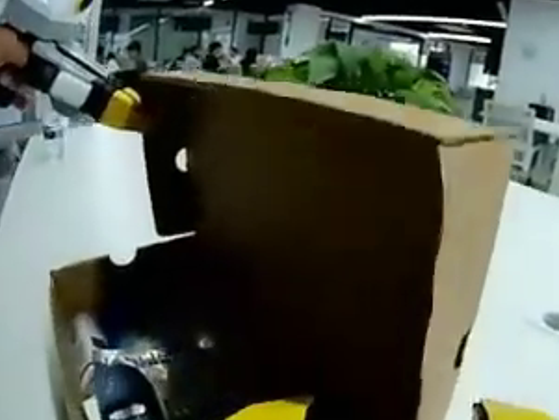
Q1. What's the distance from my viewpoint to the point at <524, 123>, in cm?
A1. I'd say 267.4 cm.

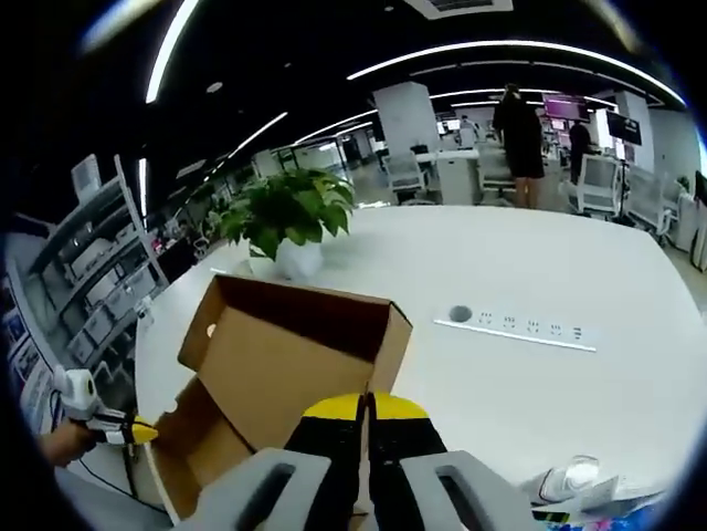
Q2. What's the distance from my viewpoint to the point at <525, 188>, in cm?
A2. I'd say 194.3 cm.

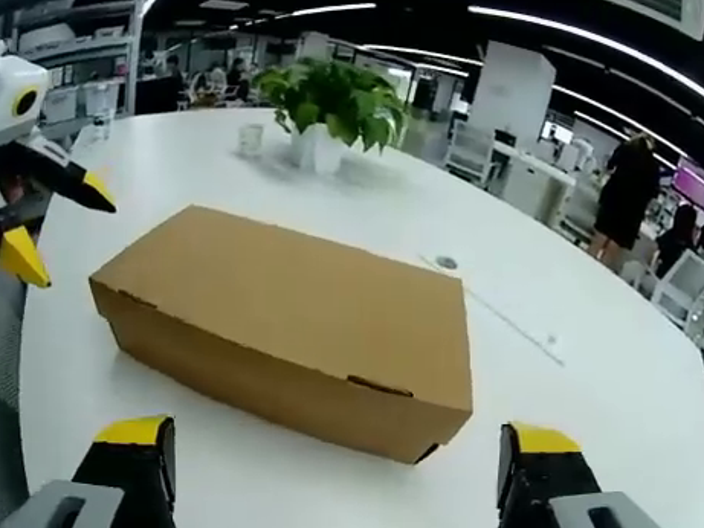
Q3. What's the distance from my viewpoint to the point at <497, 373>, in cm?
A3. I'd say 33.0 cm.

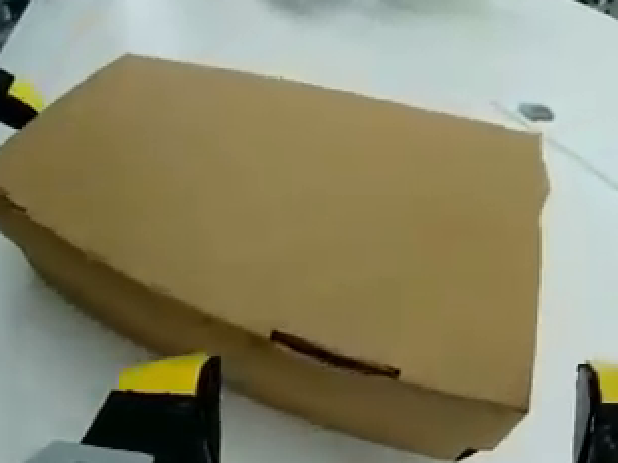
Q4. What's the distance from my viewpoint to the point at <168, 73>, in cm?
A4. I'd say 25.8 cm.

